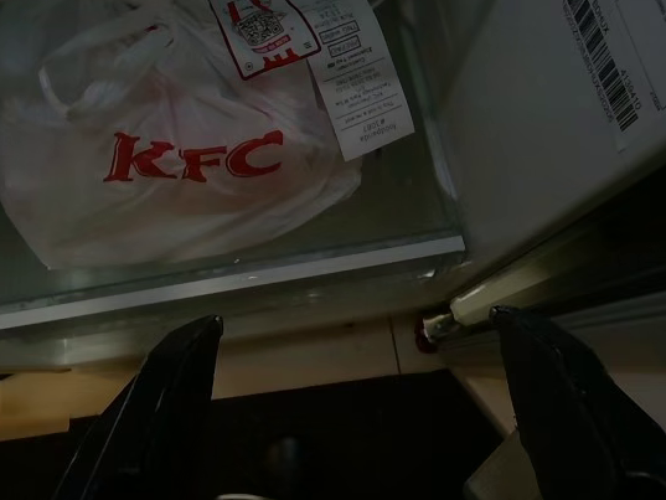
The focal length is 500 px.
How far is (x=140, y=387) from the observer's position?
3.18 inches

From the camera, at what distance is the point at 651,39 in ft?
0.480

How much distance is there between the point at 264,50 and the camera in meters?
0.308

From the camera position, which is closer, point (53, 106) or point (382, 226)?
point (53, 106)

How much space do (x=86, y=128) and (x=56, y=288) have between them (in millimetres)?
152

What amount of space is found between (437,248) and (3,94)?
11.98 inches

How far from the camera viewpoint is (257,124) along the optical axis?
306 millimetres

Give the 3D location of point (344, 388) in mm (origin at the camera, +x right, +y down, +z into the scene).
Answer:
(14, 189, 686)

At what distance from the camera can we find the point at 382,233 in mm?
378

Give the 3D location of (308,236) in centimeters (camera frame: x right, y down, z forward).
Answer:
(-1.9, -1.0, 37.4)

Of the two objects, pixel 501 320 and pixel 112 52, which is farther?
pixel 112 52

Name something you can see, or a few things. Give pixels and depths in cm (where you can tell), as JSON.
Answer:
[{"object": "glass shelf", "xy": [201, 289]}, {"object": "barcode label", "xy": [612, 36], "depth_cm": 16.2}, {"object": "receipt", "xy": [325, 49], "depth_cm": 31.6}, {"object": "white plastic KFC bag", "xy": [165, 148], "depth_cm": 29.8}]

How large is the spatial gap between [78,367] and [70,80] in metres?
0.456

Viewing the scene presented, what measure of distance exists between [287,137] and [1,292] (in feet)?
0.862

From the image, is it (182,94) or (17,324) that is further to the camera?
(17,324)

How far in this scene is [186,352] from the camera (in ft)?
0.295

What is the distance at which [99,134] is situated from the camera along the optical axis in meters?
0.288

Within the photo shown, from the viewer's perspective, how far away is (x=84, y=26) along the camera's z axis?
28.3 centimetres
